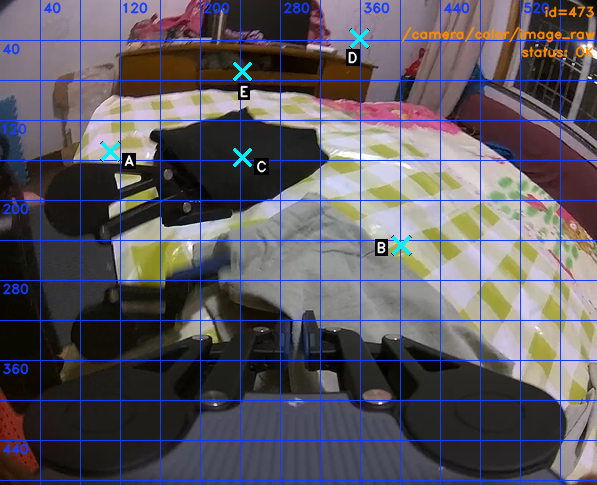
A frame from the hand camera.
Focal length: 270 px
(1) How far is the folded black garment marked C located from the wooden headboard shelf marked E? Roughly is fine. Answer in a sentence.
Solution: The folded black garment marked C and the wooden headboard shelf marked E sit about 100 cm from each other.
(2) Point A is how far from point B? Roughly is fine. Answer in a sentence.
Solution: The actual distance between point B and point A is close to 50 cm.
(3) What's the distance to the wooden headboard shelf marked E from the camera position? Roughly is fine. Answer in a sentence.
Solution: Seen from the camera, the wooden headboard shelf marked E lies at a depth of 107 cm.
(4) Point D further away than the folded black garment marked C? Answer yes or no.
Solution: yes
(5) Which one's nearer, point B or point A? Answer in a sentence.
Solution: Between point B and point A, the one that comes first in depth is point B.
